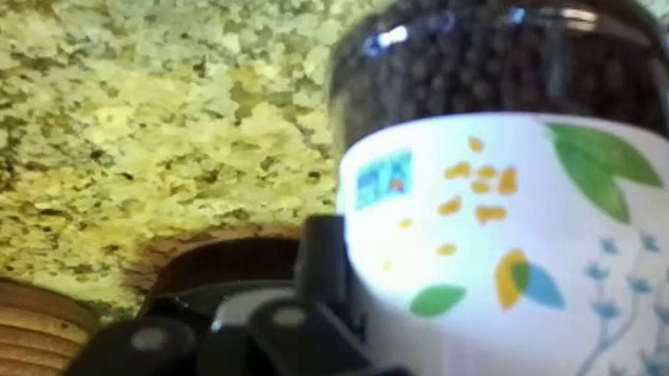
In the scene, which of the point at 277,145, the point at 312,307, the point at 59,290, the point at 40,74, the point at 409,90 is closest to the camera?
the point at 312,307

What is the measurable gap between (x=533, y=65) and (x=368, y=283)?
0.143 feet

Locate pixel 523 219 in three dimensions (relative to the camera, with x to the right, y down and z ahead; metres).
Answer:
(0.028, 0.005, 0.131)

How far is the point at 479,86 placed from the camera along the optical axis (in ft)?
0.46

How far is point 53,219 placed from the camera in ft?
1.60

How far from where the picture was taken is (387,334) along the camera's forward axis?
13.1cm

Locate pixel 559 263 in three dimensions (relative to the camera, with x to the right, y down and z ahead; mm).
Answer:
(33, 11, 128)

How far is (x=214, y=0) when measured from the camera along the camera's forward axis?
13.18 inches

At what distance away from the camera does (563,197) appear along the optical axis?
0.13 m

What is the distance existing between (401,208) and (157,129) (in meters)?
0.29

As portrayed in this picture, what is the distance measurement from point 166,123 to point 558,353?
0.31 meters

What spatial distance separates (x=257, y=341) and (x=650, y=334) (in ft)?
0.18

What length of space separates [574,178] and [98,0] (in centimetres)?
24.5

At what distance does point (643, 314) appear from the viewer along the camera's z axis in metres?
0.13

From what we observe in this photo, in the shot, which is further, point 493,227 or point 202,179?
point 202,179

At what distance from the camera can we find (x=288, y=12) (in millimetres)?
343

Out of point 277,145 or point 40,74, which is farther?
point 277,145

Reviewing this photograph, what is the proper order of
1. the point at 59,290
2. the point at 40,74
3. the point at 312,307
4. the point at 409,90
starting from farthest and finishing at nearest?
the point at 59,290 → the point at 40,74 → the point at 409,90 → the point at 312,307

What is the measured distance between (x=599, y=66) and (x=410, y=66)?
0.100 feet

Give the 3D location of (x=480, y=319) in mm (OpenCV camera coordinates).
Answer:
(21, 19, 126)

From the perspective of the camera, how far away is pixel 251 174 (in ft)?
1.50

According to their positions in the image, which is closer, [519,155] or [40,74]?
[519,155]

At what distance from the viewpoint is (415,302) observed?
0.428ft
